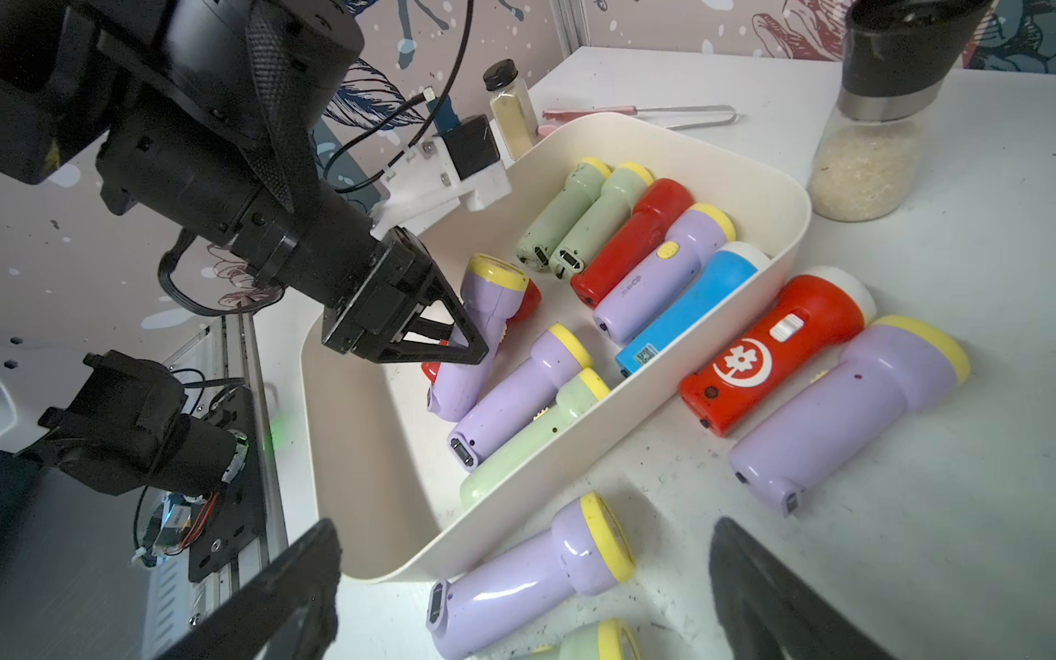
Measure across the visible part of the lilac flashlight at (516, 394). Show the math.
True span ≈ 11.7 cm
Edges: (453, 453), (577, 340)
Span in pixels = √((577 - 453)² + (453 - 340)²) = 168 px
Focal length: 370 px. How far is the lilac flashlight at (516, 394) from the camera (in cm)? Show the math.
Distance = focal length · true span / span in pixels = 370 · 11.7 / 168 = 25.8 cm
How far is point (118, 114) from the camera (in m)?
0.149
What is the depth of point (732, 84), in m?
0.440
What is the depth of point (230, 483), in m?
0.368
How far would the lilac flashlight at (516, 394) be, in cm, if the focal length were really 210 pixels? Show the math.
Distance = focal length · true span / span in pixels = 210 · 11.7 / 168 = 14.6 cm
